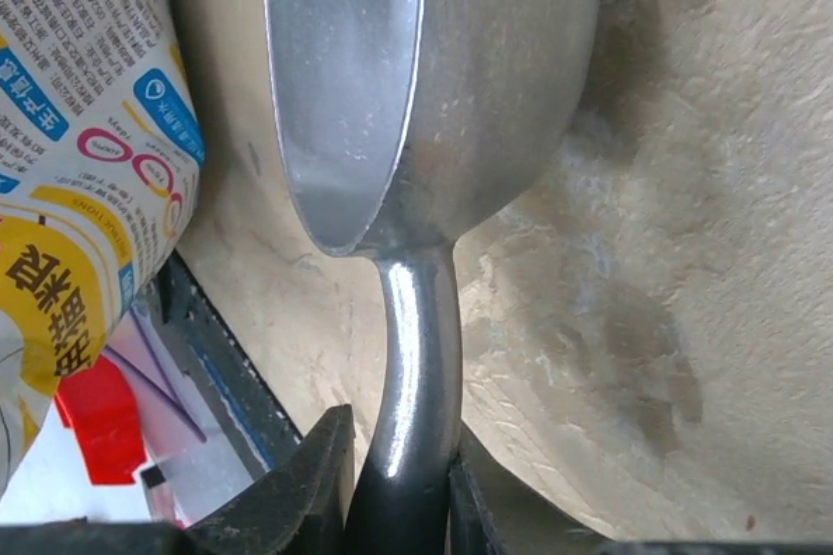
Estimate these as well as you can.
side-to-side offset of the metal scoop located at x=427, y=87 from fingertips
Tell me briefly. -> About 5 mm to the right.
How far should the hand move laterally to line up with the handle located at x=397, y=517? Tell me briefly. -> 1 mm to the right, approximately.
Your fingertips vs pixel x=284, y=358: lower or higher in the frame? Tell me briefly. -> In the frame, the fingertips appear lower than pixel x=284, y=358.
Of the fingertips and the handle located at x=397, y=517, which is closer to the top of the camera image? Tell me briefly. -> The fingertips are closer to the top edge than the handle located at x=397, y=517.
